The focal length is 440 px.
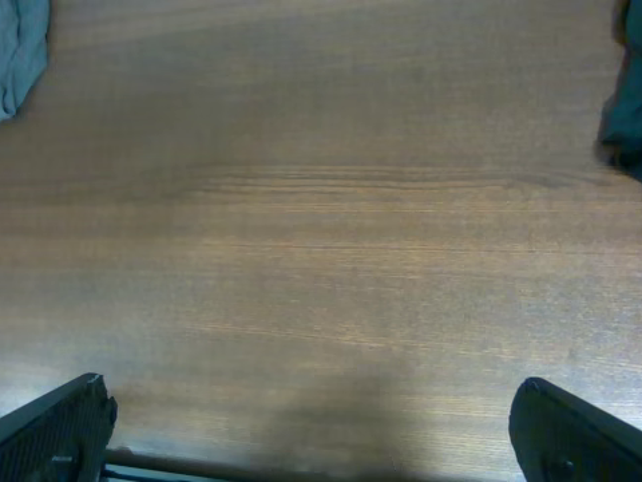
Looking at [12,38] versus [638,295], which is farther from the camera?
[12,38]

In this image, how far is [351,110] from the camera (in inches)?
21.89

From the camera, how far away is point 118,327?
0.538m

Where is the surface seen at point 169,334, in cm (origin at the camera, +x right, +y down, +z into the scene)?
(-18.4, 11.3, 52.2)

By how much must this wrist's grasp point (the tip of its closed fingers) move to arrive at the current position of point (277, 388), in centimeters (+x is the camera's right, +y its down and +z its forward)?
(-4.6, 12.8, 38.3)

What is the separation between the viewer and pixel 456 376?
1.456 feet

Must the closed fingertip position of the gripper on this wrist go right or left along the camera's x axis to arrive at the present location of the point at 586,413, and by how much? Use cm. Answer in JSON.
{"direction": "right", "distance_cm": 4.8}

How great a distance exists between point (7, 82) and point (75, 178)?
0.213 meters

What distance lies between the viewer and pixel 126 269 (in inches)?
21.99

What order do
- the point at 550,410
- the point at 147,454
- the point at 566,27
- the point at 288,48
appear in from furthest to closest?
the point at 288,48
the point at 566,27
the point at 147,454
the point at 550,410

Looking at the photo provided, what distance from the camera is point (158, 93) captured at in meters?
0.631

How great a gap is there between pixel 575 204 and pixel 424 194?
0.158 m

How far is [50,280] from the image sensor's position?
578 mm

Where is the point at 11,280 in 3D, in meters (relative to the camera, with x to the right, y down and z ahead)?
(-0.433, 0.055, 0.592)

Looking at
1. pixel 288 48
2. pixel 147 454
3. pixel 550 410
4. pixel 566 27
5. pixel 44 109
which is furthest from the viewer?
pixel 44 109

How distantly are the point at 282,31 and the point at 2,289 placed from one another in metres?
0.537

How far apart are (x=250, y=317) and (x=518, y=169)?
348mm

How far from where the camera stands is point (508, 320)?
0.448m

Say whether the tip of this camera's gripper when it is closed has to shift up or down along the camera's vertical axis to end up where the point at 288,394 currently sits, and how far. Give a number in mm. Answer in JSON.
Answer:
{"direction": "down", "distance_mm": 133}

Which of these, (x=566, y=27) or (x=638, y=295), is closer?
(x=638, y=295)

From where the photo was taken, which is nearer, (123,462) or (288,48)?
(123,462)

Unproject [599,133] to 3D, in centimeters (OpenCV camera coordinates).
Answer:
(30.8, -11.9, 48.3)

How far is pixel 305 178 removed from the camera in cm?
54.2

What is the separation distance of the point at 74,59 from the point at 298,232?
0.498 metres

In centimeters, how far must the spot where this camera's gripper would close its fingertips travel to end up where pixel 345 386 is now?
38.9

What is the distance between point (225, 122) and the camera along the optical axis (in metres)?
0.591
